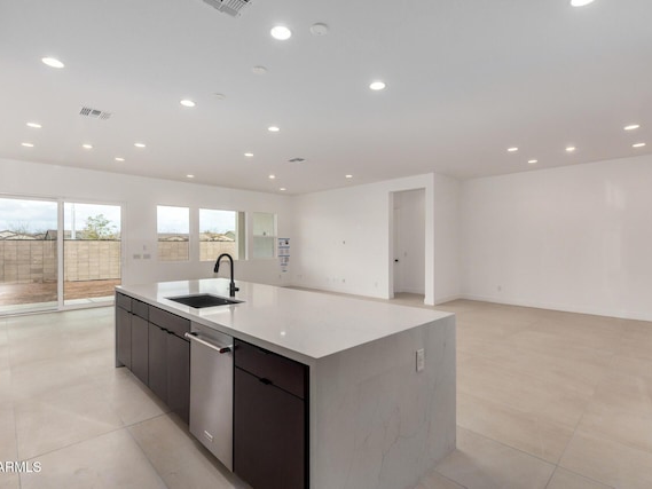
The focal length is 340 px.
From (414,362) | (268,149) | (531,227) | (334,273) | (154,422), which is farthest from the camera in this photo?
(334,273)

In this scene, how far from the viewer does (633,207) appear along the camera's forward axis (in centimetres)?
569

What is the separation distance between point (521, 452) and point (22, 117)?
5774mm

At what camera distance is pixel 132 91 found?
319 cm

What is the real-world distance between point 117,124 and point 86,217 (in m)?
3.58

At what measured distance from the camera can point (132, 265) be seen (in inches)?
284

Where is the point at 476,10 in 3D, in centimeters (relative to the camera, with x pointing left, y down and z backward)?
(-94, -146, -209)

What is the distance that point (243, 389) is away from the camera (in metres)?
1.72

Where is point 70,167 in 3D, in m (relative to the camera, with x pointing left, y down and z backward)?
(4.91, -1.48, -6.46)

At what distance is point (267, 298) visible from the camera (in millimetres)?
2792

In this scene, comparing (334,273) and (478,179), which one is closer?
(478,179)

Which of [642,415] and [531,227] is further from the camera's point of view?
[531,227]

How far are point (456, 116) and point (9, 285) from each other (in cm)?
778

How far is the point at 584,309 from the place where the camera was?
243 inches

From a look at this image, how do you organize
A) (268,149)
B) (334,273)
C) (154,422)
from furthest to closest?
(334,273) → (268,149) → (154,422)

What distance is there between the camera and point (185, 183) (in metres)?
8.05

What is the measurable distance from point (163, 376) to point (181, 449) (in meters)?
0.61

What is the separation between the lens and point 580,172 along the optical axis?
20.5 feet

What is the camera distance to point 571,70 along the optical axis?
282cm

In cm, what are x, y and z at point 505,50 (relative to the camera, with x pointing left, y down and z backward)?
(-136, -146, -253)

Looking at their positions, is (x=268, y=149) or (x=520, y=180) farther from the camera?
(x=520, y=180)

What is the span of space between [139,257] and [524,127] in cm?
746

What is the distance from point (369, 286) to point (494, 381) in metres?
5.13
